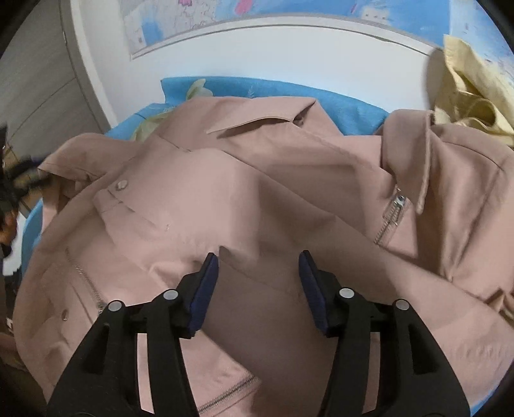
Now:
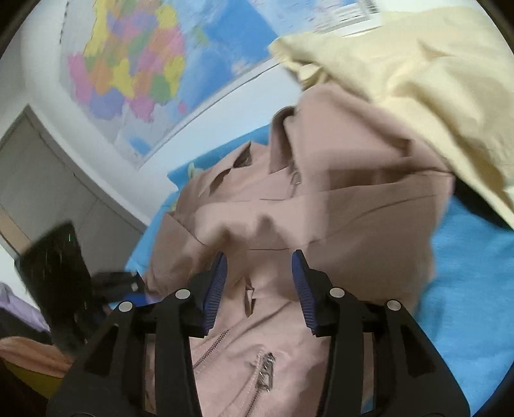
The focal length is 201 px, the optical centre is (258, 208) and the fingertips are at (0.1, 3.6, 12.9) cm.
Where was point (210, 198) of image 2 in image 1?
[219, 141]
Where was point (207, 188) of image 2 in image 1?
[224, 128]
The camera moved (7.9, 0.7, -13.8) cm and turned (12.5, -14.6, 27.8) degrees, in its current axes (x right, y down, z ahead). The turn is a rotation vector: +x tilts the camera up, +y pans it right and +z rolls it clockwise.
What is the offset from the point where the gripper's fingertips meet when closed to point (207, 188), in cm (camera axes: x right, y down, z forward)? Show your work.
Same point in image 1: (224, 128)
Lens distortion: small
Corrected for the turn = (224, 128) rotated by (-12.5, 14.6, -27.8) degrees = (254, 187)
Parallax in x = 254 - 207 = 47 px
Pixels from centre = 254 - 258 = -4 px
Depth = (focal length * move right - pixels from centre * move ahead) / parallax = (201 * 7.9 - (-4) * (-13.8)) / 47 = (1587.9 - 55.2) / 47 = 1532.7 / 47 = 32.6 cm
Right of the camera ≈ -8.5 cm
Down from the camera ≈ -3.4 cm
From the fingertips = (right, down, depth) - fingertips = (-8.5, -3.4, 32.6) - (0.1, 3.6, 12.9) = (-8.6, -7.0, 19.7) cm
Between the fingers? no
